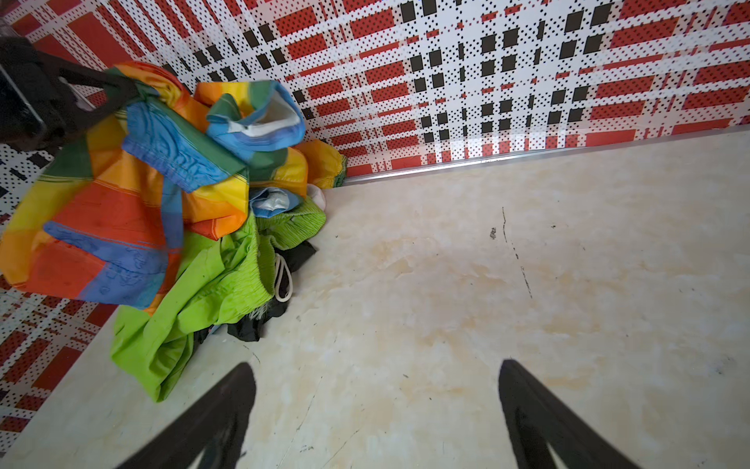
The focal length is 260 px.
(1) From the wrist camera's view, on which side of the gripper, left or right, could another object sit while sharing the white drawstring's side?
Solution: left
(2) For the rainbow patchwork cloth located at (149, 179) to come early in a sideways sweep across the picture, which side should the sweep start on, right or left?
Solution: left
